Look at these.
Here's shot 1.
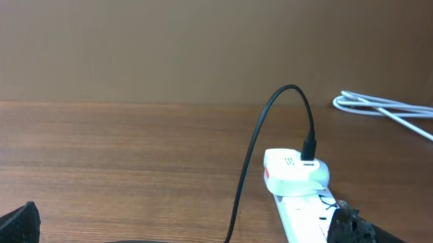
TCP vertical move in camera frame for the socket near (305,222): Down
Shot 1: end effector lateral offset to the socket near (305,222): 0.125 m right
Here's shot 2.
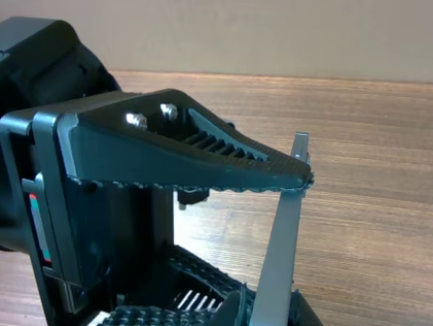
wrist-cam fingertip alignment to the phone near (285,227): 0.006 m right, 0.018 m up
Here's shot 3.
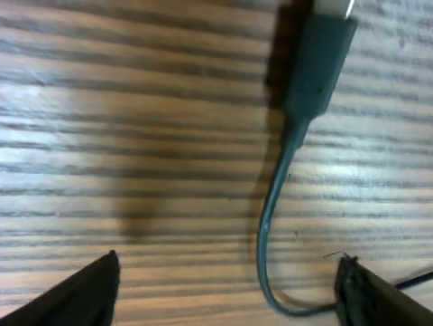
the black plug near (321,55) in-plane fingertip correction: 0.021 m right, 0.066 m up
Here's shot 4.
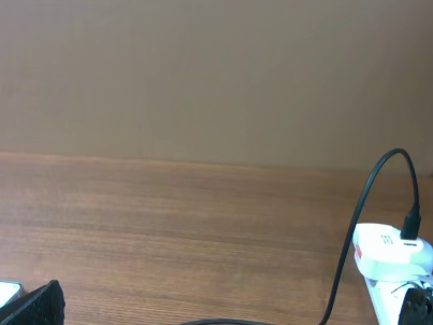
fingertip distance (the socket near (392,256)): 0.282 m
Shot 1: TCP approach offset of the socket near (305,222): 0.164 m
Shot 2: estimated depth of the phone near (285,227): 0.100 m
